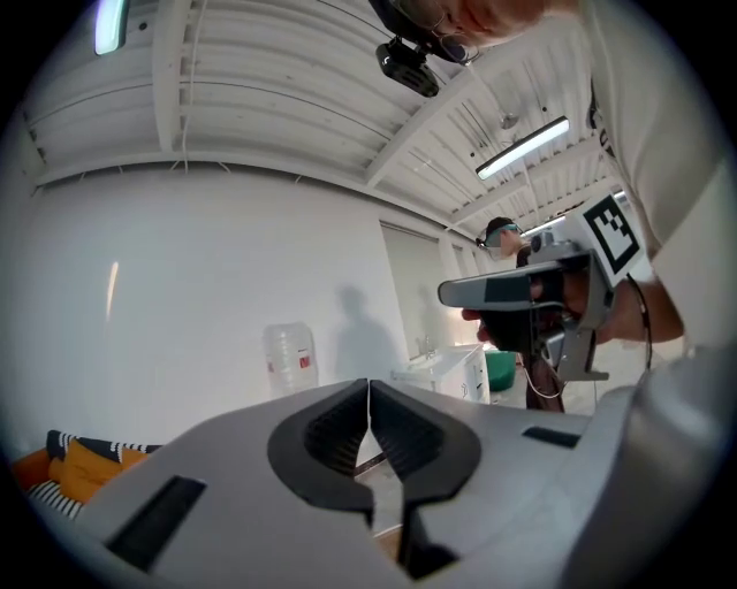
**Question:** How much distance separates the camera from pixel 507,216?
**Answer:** 3.204 m.

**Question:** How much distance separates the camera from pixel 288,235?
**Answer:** 1.381 m.

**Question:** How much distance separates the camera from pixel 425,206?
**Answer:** 2.547 m.

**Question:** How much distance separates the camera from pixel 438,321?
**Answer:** 2.468 m.

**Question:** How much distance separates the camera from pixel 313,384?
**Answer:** 0.991 m.

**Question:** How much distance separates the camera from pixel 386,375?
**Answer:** 1.551 m.

